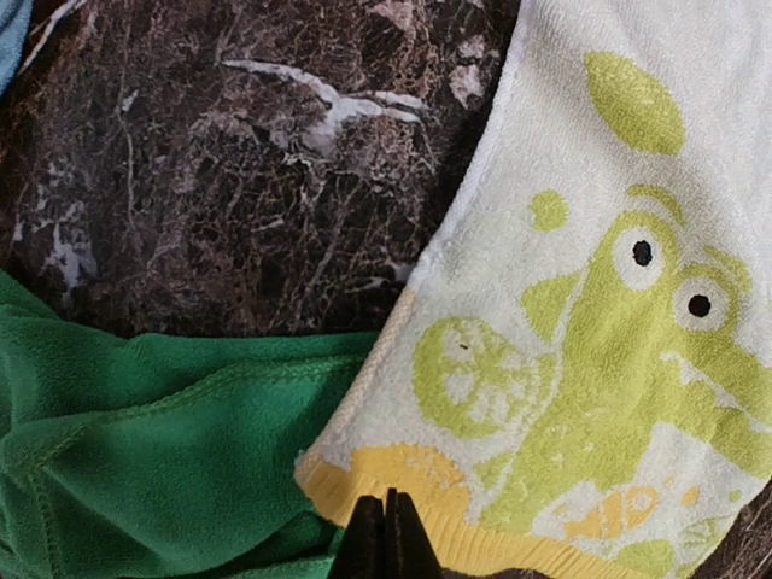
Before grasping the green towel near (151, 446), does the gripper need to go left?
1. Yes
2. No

1.

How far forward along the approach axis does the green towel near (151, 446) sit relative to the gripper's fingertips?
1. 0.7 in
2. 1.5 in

1.

